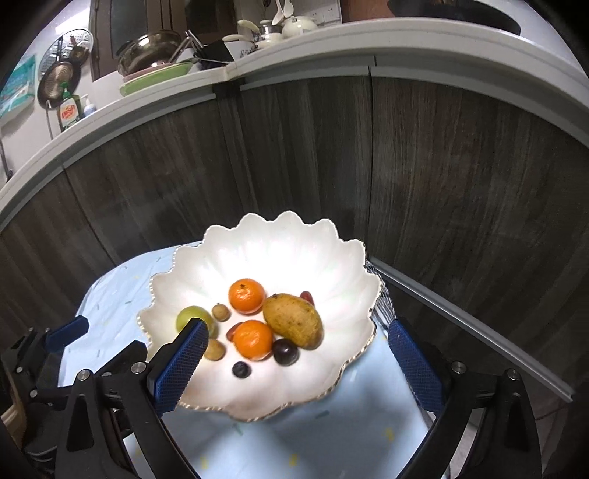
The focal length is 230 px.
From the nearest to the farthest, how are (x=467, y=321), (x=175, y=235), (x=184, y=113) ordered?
(x=467, y=321)
(x=184, y=113)
(x=175, y=235)

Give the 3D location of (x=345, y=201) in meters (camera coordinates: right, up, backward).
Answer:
(0.084, 0.092, -0.387)

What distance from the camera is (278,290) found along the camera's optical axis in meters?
0.314

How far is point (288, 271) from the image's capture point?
332 millimetres

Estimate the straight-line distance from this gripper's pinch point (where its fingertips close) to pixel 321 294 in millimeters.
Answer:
167

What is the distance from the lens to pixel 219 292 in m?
0.320

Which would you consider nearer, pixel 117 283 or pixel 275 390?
pixel 275 390

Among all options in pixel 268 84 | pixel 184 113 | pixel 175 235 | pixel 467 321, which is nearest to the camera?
pixel 467 321

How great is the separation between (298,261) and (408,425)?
0.258 meters

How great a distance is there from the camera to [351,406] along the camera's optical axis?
18.9cm

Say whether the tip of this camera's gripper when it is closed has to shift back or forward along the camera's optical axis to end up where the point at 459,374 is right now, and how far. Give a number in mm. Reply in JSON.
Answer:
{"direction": "back", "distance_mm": 70}

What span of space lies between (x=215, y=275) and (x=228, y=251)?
0.142ft

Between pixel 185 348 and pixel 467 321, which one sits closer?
pixel 185 348

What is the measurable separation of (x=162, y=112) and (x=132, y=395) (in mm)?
538

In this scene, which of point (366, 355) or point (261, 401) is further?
point (366, 355)

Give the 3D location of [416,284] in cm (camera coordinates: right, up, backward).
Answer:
(20.5, -5.4, -35.4)

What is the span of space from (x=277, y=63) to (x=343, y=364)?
1.443 ft

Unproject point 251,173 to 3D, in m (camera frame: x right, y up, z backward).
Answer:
(-0.128, 0.224, -0.598)

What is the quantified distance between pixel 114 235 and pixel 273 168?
42.3 cm

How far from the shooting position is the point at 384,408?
17.8 cm

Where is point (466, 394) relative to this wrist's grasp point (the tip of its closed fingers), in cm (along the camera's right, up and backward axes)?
(5.5, -1.1, 8.0)

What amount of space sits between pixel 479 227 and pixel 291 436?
319 millimetres

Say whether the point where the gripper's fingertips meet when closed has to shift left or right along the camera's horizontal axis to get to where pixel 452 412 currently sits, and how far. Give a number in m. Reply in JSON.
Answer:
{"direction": "right", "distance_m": 0.046}

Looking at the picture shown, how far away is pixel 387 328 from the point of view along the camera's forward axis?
9.98 inches

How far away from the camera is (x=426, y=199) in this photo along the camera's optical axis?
26.3 centimetres

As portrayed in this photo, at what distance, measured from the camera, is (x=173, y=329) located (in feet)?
0.818

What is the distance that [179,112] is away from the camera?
1.282ft
